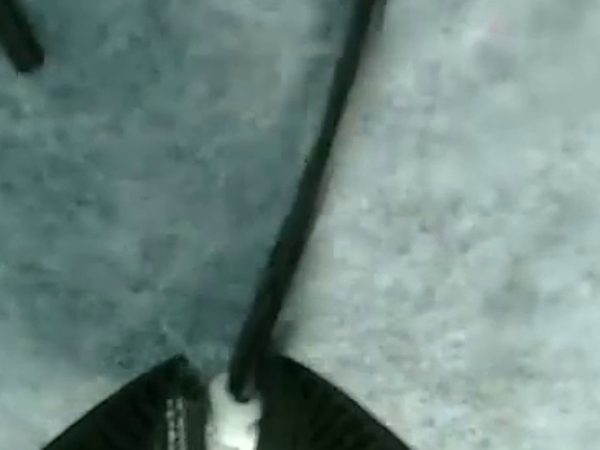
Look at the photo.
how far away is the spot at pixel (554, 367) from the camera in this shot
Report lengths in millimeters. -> 115
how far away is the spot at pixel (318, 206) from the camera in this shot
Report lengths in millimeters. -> 97
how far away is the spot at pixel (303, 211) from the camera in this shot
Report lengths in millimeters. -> 97
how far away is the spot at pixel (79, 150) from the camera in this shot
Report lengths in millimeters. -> 92
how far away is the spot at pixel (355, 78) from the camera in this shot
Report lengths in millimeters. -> 88
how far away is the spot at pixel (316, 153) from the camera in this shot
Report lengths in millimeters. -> 93
